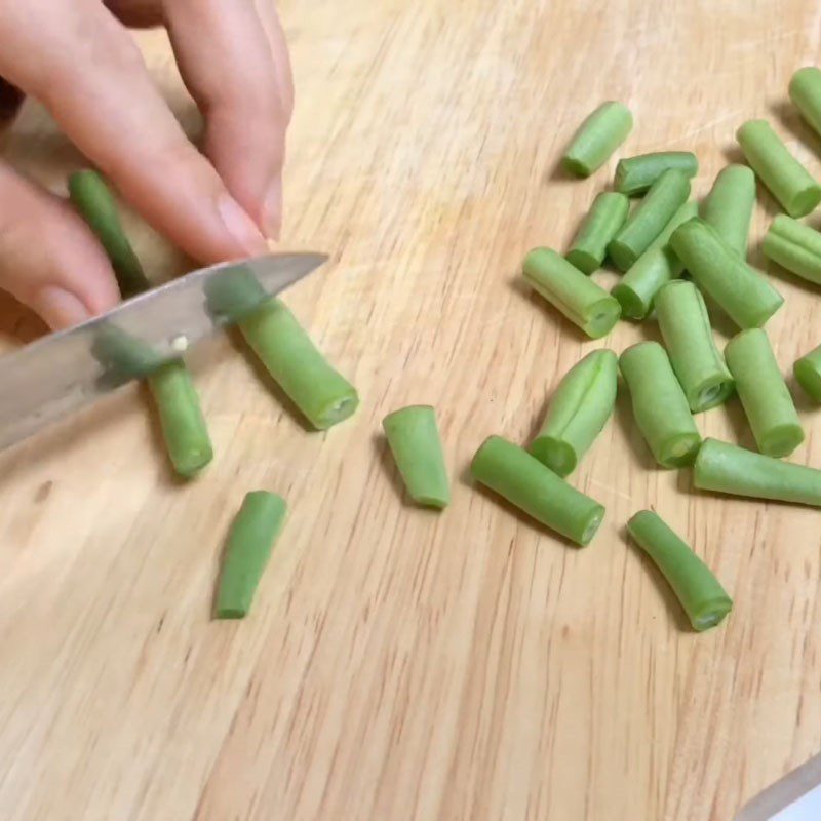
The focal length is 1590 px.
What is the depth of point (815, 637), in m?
0.289
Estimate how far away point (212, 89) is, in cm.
33.9
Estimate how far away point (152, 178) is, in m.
0.310
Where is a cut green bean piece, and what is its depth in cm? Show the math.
Pixel: (536, 490)
Endpoints: (477, 451), (596, 530)
Size in pixels = √((596 − 477)² + (530 − 451)²) = 143 px
Physical size ≈ 2.7 cm
Depth = focal length × physical size ÷ size in pixels = 1590 × 2.7 ÷ 143 = 30.0 cm
